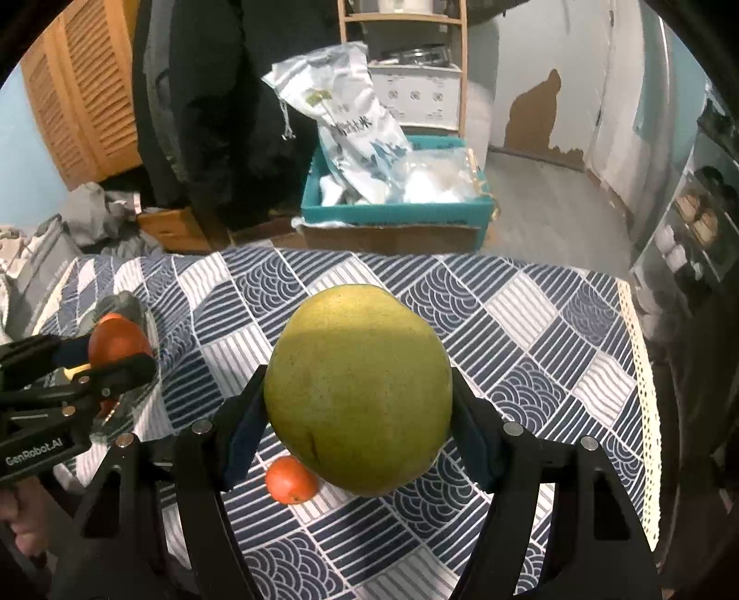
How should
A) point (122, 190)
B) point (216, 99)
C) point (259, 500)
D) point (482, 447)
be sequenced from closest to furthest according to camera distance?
point (482, 447)
point (259, 500)
point (216, 99)
point (122, 190)

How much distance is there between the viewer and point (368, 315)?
9.0 centimetres

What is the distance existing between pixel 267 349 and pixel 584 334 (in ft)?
1.249

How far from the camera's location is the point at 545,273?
30.6 cm

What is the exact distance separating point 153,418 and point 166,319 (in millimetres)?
153

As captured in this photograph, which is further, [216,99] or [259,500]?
[216,99]

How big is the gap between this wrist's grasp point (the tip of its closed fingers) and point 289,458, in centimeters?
14.0

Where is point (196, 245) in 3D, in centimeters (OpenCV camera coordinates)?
(-57.5, -19.1, 88.9)

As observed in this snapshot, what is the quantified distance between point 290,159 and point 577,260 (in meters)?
1.017

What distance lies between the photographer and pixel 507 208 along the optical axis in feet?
3.342

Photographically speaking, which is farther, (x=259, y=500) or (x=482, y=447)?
(x=259, y=500)

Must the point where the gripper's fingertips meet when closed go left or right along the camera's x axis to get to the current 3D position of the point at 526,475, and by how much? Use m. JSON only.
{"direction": "right", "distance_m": 0.040}

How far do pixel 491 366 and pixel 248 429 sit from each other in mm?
266

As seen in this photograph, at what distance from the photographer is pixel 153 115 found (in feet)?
1.385

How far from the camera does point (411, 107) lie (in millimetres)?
568

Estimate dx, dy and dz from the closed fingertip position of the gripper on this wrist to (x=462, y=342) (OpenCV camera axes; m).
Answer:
(0.113, 0.011, 0.165)

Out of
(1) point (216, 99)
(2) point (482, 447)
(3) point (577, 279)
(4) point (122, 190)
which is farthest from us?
(4) point (122, 190)

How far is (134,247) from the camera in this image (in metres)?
0.792

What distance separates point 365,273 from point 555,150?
5.369 ft

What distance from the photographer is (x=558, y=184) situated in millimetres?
1113

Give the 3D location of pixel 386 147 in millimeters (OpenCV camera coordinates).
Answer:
(58, -303, 513)

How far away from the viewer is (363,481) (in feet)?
0.244

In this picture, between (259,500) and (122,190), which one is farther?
(122,190)

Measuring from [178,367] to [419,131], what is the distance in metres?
0.705

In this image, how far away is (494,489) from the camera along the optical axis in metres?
0.057

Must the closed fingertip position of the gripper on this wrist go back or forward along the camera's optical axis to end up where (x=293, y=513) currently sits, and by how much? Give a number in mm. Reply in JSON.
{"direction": "forward", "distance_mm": 70}

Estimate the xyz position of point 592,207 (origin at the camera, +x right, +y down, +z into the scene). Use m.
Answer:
(1.168, -0.453, 1.000)
